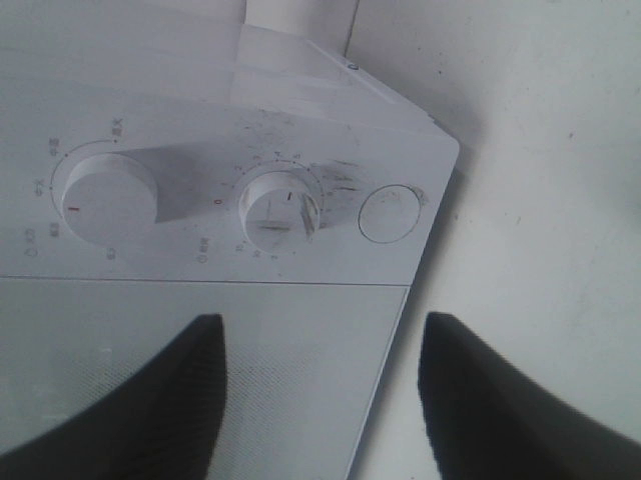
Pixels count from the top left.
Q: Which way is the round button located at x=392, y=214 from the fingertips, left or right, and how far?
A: 42 mm to the right
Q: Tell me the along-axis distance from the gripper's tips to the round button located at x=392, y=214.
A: ~149 mm
